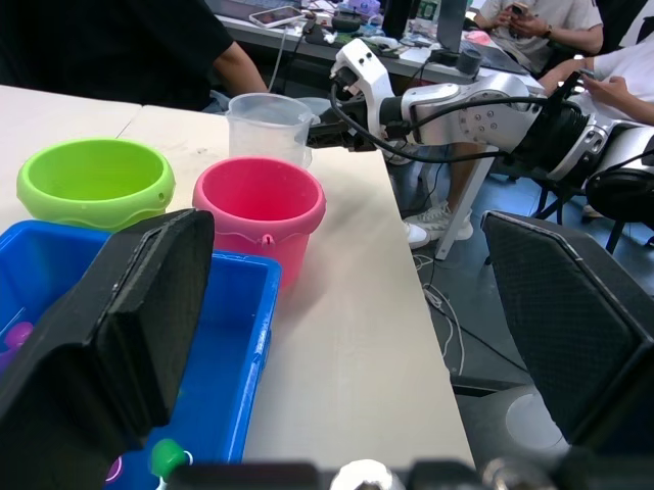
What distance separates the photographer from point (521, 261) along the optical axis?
0.083 m

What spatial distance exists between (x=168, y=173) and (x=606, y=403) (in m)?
0.320

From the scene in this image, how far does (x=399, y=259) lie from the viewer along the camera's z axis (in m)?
0.433

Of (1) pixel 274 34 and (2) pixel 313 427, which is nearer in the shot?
(2) pixel 313 427

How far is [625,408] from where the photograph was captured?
0.198 feet

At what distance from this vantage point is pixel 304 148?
16.62 inches

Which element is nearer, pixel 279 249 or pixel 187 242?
pixel 187 242

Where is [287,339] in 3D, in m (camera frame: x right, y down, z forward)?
(-0.032, 0.078, 0.331)

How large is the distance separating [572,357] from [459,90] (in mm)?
372

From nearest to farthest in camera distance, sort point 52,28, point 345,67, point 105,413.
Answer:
point 105,413 < point 345,67 < point 52,28

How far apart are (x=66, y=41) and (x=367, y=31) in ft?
2.465

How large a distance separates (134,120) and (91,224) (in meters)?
0.373

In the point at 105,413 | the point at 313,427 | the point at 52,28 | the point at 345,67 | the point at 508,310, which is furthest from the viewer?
the point at 52,28

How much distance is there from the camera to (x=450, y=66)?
3.410ft

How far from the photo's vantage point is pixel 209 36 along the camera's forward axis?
858mm

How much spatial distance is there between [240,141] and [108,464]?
38.5cm

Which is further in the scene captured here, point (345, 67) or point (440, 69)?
point (440, 69)

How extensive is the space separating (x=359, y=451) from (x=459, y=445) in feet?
0.244

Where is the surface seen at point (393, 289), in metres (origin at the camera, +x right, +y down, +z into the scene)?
(0.067, 0.044, 0.400)

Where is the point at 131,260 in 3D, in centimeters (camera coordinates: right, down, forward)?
(-3.2, 0.3, 6.6)

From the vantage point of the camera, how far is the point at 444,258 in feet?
4.923

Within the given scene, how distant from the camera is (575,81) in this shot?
342 mm

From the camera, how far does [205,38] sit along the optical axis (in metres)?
0.857
